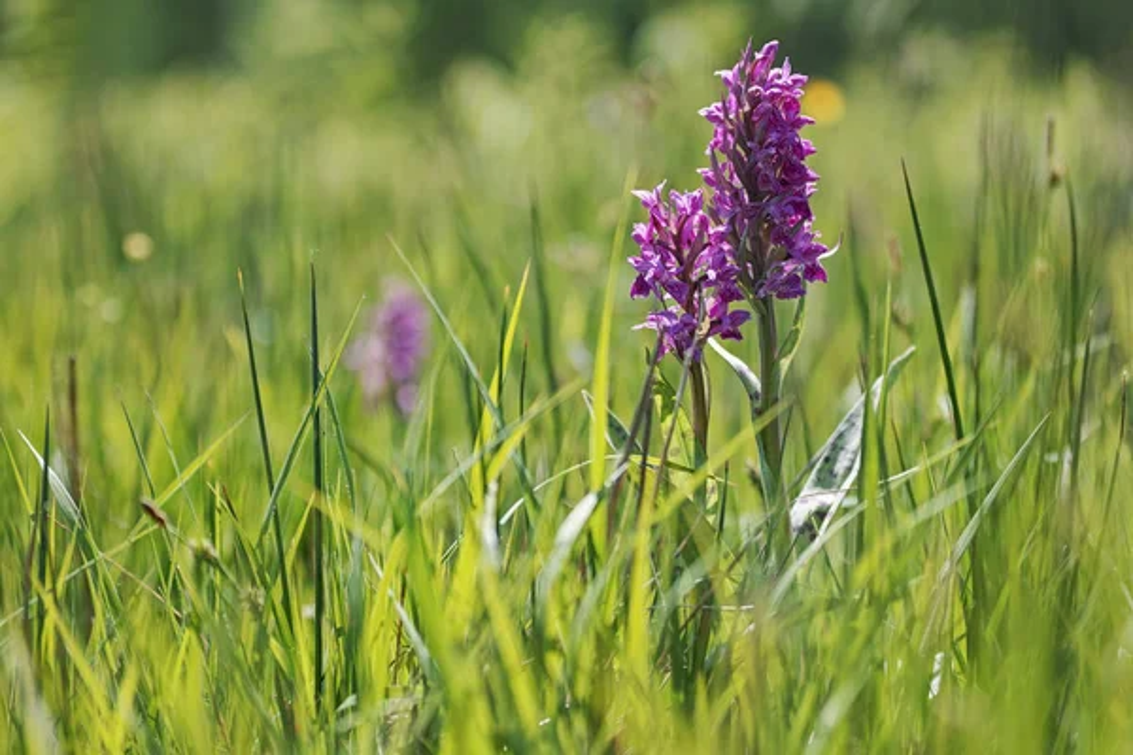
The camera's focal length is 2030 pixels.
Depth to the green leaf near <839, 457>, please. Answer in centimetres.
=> Approx. 64.4 cm.
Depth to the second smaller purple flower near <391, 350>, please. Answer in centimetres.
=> Approx. 105.0 cm.
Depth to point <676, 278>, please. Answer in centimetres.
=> Approx. 62.6 cm.
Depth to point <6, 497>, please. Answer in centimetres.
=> Approx. 72.4 cm.
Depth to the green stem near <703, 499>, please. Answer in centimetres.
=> Approx. 62.9 cm.
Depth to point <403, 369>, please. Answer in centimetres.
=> Approx. 104.1 cm.
